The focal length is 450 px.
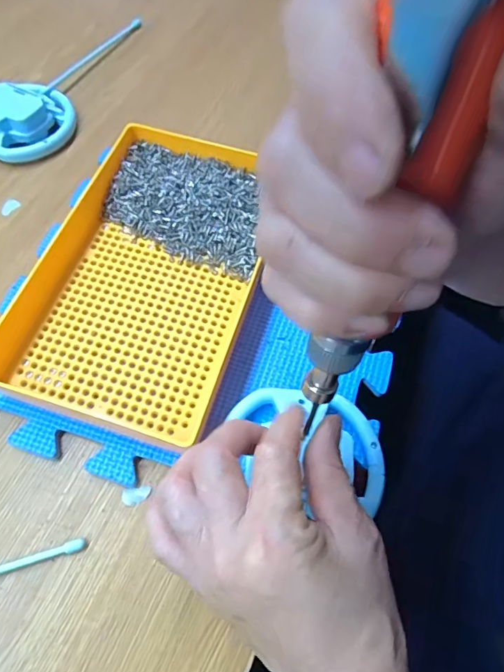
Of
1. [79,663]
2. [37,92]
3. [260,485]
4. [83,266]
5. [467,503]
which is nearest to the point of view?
[260,485]

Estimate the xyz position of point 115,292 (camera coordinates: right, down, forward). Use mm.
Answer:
(-102, -32, 332)

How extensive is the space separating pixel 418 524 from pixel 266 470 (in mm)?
185

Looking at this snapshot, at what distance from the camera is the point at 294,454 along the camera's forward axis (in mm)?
193

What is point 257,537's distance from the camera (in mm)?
164

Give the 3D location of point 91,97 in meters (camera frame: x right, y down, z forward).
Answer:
(-0.167, -0.247, 0.466)

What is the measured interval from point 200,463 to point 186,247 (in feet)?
0.659

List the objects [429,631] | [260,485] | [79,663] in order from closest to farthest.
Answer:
[260,485], [79,663], [429,631]

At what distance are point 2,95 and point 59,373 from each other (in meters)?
0.295

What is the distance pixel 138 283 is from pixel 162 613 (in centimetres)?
22.0

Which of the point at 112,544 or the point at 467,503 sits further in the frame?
the point at 467,503

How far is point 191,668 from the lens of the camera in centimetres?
23.9

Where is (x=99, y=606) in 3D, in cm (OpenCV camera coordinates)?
(-8.9, 15.7, 25.1)

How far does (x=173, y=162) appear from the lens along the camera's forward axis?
0.380 metres

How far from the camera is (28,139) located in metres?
0.421

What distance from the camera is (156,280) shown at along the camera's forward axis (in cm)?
33.8

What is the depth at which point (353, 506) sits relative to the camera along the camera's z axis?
0.630ft

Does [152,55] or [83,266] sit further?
[152,55]

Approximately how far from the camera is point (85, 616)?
249 millimetres

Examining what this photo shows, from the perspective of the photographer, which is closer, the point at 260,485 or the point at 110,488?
the point at 260,485

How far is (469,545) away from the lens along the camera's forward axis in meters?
0.298

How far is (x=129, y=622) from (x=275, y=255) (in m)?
0.236

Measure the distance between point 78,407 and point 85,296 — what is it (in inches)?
3.43
